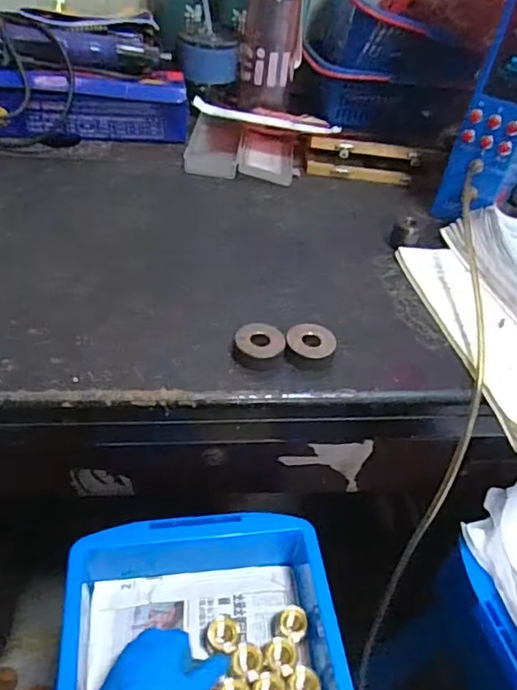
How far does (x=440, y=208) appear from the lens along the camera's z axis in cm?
63.3

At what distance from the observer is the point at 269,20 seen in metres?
0.745

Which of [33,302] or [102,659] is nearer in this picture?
[33,302]

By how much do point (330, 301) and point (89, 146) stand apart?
1.283 ft

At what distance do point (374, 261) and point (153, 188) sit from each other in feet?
0.874

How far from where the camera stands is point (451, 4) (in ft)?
2.270

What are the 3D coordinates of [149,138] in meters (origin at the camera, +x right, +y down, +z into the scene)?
(-0.139, -0.265, 0.707)

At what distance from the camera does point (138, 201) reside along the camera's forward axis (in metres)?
0.613

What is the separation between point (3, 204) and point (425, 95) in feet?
1.923

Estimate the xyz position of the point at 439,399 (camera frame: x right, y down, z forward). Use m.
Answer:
(0.144, 0.043, 0.438)

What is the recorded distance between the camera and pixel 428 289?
1.765ft

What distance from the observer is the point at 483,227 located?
599 millimetres

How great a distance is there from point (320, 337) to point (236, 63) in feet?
1.688

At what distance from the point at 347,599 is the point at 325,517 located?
122 millimetres

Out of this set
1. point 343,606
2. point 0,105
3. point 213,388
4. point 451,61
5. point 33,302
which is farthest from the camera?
point 343,606

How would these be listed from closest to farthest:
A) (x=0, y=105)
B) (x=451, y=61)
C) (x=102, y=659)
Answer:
(x=102, y=659), (x=0, y=105), (x=451, y=61)

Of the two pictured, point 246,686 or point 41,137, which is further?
point 41,137

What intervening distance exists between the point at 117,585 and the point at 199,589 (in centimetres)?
8.5

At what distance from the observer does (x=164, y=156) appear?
0.689 m

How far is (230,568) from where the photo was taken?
1.912 feet

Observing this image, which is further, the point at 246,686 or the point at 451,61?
the point at 451,61

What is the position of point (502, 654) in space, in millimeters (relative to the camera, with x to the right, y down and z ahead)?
(223, 283, 505)

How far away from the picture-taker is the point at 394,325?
0.496m
